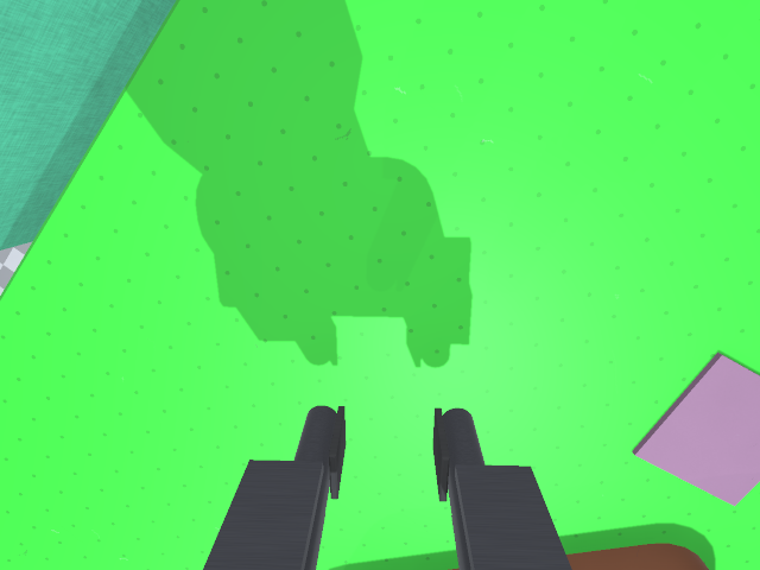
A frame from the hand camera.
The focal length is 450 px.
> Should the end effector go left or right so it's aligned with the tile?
My answer: right.
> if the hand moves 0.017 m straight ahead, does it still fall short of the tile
Yes
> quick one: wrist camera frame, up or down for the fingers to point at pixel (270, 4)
Up.
